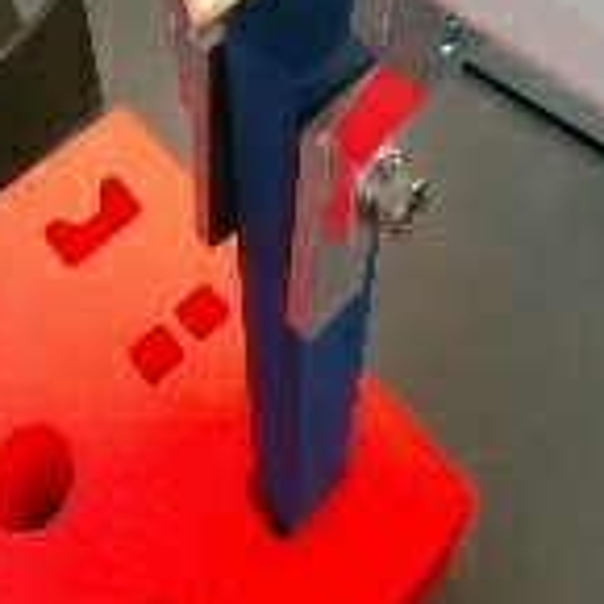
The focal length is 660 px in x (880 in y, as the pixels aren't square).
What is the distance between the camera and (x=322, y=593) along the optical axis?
22.2cm

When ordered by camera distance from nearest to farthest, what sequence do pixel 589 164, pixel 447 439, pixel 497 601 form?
pixel 497 601
pixel 447 439
pixel 589 164

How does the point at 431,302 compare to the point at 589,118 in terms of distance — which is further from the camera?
the point at 589,118

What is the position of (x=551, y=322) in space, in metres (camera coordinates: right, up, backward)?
(0.126, -0.009, -0.345)

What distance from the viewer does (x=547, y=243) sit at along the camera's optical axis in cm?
37.0

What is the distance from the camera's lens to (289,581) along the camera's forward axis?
0.22 m

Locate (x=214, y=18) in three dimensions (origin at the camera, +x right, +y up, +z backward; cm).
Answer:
(-1.7, 3.9, -12.4)

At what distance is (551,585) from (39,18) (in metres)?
0.33

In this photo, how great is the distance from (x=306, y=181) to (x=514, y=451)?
223 millimetres

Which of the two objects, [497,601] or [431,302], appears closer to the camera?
[497,601]

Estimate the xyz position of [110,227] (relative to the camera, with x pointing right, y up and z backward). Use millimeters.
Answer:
(-93, 27, -312)

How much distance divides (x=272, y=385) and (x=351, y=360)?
24 millimetres

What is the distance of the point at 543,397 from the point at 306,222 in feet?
0.77

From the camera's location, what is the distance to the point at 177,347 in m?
0.27

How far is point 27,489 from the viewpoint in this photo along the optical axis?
10.14 inches

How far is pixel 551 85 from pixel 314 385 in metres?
0.31

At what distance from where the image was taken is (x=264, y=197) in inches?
5.39

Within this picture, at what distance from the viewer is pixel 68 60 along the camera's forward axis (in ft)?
1.26

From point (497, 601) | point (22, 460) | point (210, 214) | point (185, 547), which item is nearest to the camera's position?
point (210, 214)

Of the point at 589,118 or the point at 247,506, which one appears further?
the point at 589,118

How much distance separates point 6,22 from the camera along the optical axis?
0.43 meters

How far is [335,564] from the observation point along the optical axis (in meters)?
0.23

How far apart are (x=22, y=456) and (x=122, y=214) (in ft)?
0.34
